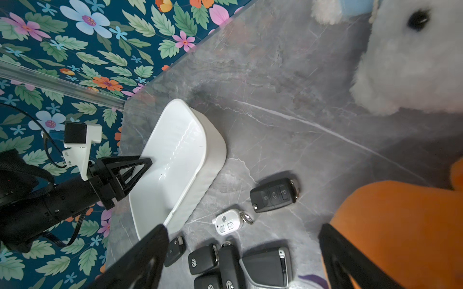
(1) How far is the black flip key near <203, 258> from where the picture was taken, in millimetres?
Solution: 271
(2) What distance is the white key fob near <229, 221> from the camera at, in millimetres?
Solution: 254
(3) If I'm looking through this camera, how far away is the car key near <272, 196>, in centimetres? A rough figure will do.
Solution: 22
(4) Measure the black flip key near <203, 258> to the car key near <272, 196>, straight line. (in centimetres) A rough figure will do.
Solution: 16
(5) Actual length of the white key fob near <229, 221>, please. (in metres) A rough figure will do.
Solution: 0.05
